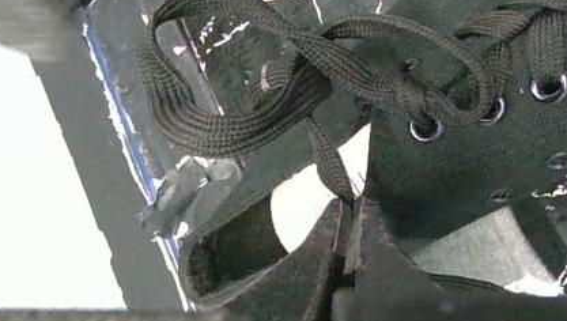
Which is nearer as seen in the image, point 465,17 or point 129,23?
point 465,17

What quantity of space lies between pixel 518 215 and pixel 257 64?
5.26 inches

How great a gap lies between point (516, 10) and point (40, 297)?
0.38 m

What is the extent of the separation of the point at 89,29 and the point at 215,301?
0.21m

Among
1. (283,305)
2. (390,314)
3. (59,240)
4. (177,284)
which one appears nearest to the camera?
(390,314)

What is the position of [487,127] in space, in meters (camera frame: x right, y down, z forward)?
(0.052, -0.008, 0.143)

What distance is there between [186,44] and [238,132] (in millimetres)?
158

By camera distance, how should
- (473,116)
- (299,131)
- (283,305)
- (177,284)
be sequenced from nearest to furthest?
(283,305)
(473,116)
(299,131)
(177,284)

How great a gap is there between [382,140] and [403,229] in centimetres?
2.7

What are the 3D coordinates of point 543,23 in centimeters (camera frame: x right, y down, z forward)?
(6.4, -3.4, 13.6)

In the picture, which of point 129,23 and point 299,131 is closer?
point 299,131

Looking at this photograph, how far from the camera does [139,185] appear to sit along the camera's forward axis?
0.34 m

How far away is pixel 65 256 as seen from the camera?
396mm

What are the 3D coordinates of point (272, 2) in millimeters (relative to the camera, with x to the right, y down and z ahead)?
(-4, -69, 260)

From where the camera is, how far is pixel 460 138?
146 mm

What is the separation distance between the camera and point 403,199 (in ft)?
0.52

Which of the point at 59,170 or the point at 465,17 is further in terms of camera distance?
the point at 59,170

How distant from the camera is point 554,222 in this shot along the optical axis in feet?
0.62

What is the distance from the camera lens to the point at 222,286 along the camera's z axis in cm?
20.1

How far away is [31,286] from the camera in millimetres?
430

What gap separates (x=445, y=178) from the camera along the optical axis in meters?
0.15

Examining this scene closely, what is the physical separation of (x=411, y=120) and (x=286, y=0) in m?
0.12

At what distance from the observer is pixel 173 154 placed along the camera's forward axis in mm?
319
